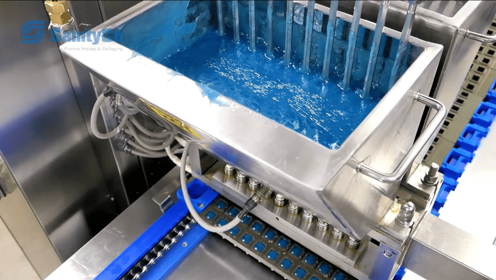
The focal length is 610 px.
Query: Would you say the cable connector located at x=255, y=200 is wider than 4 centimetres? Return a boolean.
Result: false
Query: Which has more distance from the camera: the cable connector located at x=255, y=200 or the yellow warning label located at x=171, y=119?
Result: The farther one is the cable connector.
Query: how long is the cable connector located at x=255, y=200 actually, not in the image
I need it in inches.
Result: Around 3 inches long.
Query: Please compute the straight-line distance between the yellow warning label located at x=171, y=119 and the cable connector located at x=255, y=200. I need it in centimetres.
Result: About 30 centimetres, straight-line.
